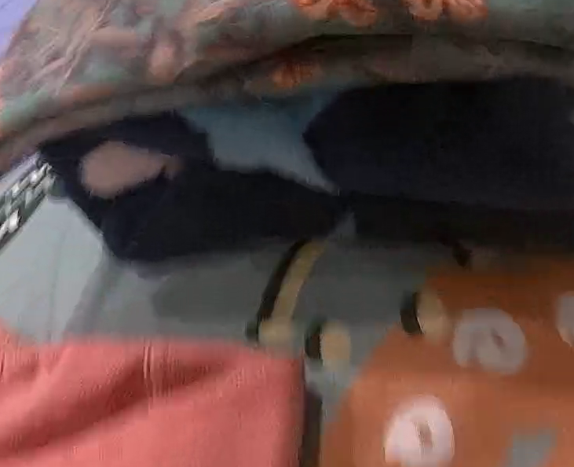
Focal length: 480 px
The point at (169, 458) lies at roughly 11.5 centimetres from the camera.
Of the point at (566, 78) and the point at (107, 437), the one nearer the lens is the point at (566, 78).
Seen from the camera, the point at (34, 362) lies at a depth of 15.2 centimetres.
As far as I can tell, the point at (302, 159) is 12.9 centimetres from the camera.
Going straight from the point at (564, 63) to the point at (107, 437) covers 15.5 centimetres.
